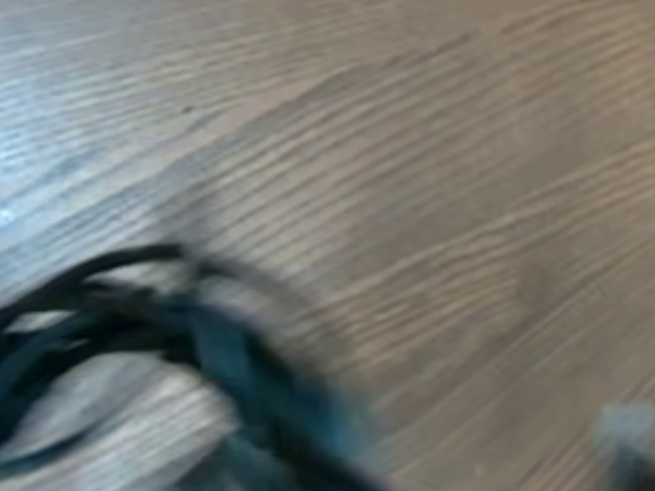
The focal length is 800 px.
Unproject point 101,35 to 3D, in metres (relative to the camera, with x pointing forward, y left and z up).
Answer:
(0.421, 0.114, 0.108)

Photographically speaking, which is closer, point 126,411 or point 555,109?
point 126,411

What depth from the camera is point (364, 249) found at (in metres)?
0.480

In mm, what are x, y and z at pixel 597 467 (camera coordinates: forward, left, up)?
(550, -189, -156)

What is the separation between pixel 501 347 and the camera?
0.520m

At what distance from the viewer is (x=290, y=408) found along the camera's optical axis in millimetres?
450

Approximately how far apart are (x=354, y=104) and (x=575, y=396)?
0.254 meters

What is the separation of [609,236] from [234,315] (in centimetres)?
29.5

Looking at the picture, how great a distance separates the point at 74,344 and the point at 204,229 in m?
0.085

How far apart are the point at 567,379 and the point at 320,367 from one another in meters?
0.192

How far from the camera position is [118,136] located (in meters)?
0.421

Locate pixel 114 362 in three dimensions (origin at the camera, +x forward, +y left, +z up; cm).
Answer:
(41.1, 10.2, -5.6)

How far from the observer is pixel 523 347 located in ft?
1.734

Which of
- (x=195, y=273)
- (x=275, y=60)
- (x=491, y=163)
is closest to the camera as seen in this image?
(x=195, y=273)

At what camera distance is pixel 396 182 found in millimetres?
494

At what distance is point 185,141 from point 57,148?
0.063 metres

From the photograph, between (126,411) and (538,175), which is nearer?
(126,411)

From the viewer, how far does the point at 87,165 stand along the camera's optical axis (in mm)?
412

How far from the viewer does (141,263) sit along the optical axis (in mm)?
420

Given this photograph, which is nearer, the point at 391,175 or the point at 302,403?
the point at 302,403

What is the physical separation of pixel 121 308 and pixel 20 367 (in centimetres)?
5.1

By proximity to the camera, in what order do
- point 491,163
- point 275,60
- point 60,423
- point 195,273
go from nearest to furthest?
point 60,423, point 195,273, point 275,60, point 491,163

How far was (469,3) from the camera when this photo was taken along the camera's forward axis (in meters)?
0.535
